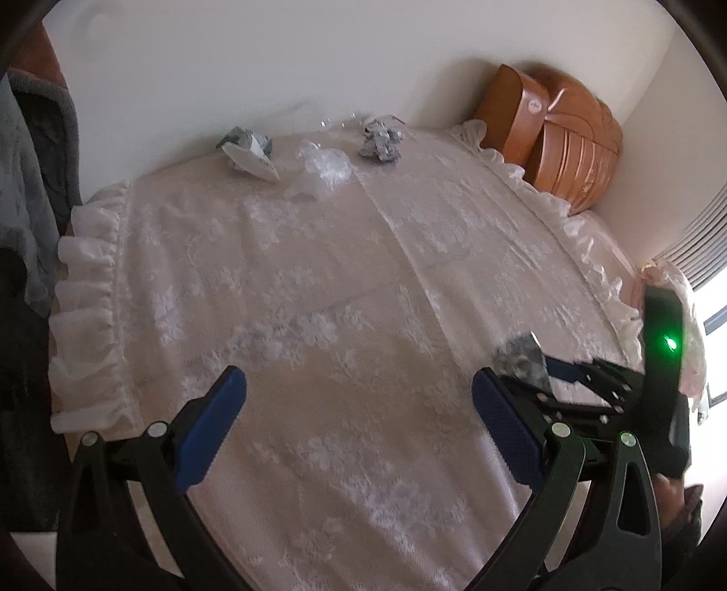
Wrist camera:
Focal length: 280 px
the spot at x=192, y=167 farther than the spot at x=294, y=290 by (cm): 6.5
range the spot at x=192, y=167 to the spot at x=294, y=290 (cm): 24.7
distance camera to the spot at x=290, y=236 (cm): 26.2
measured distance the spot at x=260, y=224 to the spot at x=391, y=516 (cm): 28.5
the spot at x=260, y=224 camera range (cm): 26.3
